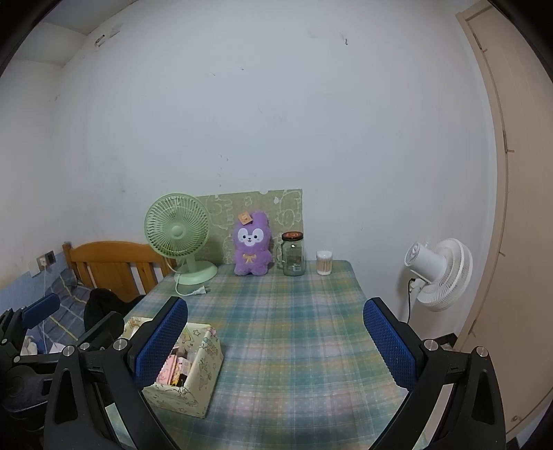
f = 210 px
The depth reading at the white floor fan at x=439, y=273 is 585 millimetres.
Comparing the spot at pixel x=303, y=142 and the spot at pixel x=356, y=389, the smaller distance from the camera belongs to the spot at pixel x=356, y=389.
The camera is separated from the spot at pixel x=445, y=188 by 685 millimetres.
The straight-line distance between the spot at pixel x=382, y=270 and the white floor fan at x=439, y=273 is 264 millimetres.
